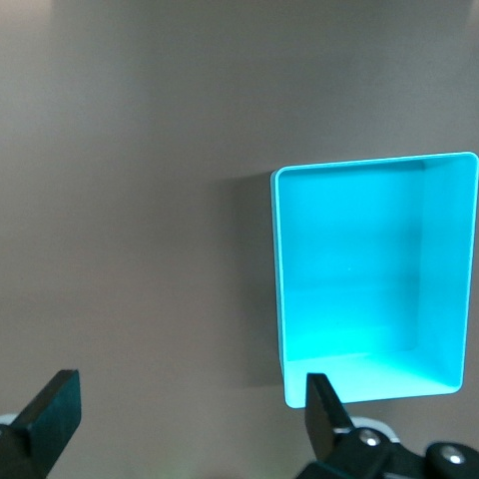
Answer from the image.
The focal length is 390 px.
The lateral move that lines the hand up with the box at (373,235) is 8.8 inches to the right.
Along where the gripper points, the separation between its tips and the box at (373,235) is 14.6 inches.
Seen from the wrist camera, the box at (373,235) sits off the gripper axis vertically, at 1.0 inches up.
